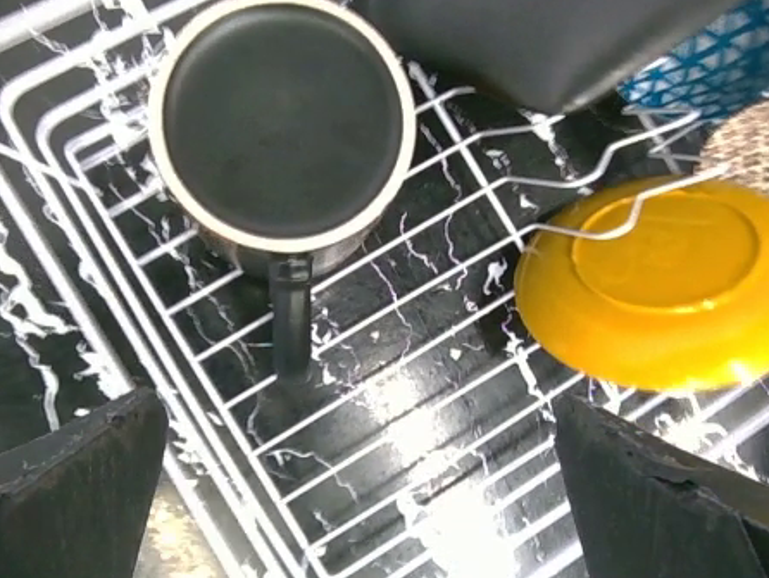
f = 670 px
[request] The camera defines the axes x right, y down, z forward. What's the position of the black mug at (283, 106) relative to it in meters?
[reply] (-0.034, -0.082, 0.258)
